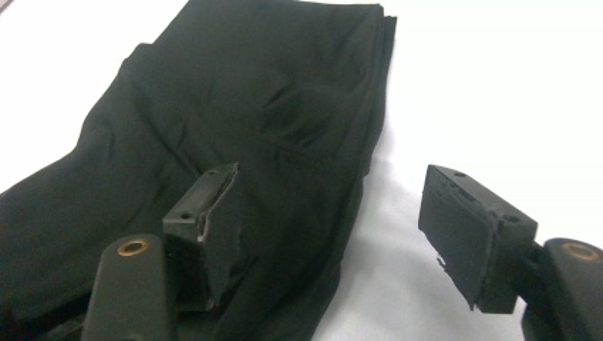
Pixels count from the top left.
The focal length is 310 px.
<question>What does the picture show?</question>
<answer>A robot gripper's two dark jaws are over a piece of black fabric lying on a white surface.</answer>
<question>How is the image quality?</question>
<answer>The image is somewhat soft and grainy, with a bright, washed-out background.</answer>
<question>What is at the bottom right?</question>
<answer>A dark gripper finger</answer>
<question>Would you say the surface at 485,19 or the surface at 524,128 is farther from the camera?</question>
<answer>surface at 485,19</answer>
<question>Under 0.1m from the camera, the cloth at 249,93? (yes/no)</question>
<answer>No.</answer>
<question>In this picture, how far from the camera is the surface at 350,239, in meters? No need to be exact.</question>
<answer>0.14</answer>
<question>What's the range from the camera to the surface at 306,201, in meters? No need to be exact.</question>
<answer>0.15</answer>
